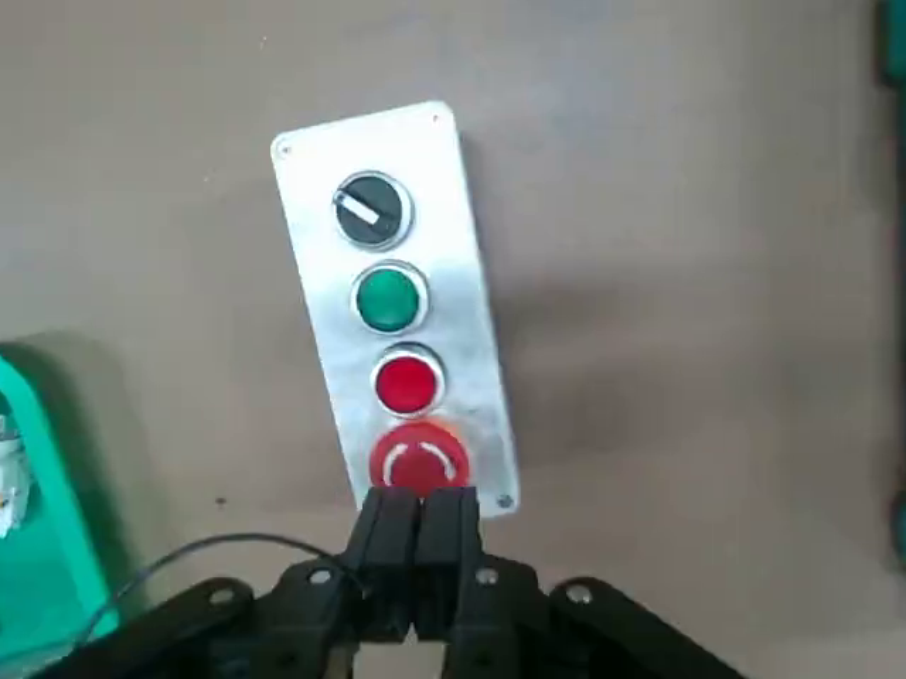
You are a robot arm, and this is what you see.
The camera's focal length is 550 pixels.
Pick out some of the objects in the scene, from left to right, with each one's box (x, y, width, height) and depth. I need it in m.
- green plastic bin: [0, 356, 109, 323]; 0.332 m
- white plastic part: [0, 416, 31, 123]; 0.297 m
- metal control panel: [272, 102, 248, 414]; 0.195 m

